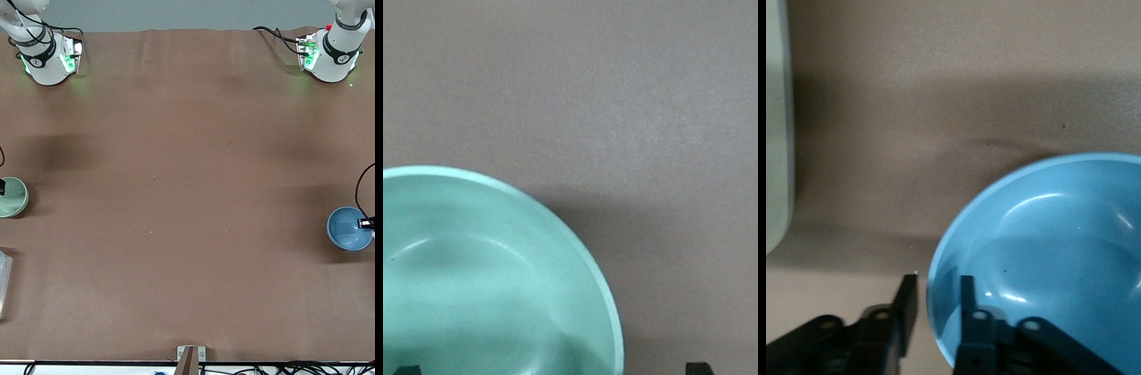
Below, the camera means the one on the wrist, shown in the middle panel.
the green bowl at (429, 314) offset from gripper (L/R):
Left 58 mm
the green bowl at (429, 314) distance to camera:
199 mm
